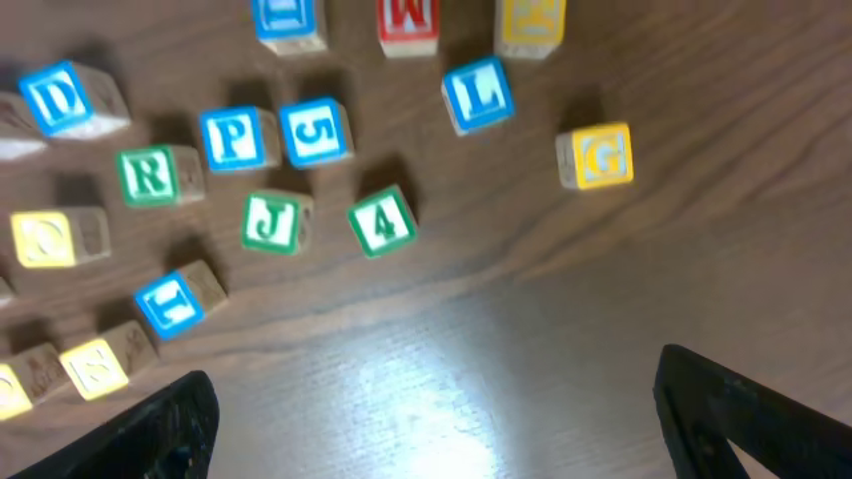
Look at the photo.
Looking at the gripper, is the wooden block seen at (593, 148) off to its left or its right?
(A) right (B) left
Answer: A
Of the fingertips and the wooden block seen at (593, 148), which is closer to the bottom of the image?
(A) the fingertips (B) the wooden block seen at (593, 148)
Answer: A
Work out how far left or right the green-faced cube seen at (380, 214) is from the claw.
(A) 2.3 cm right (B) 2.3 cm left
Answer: B
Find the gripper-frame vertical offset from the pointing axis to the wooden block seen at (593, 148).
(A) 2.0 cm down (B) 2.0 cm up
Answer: B
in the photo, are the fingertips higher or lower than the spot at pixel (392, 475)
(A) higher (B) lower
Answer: A
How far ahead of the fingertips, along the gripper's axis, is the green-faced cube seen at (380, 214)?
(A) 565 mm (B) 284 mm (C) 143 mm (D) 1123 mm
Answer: C
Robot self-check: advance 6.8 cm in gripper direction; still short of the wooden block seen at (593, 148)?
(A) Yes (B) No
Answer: A
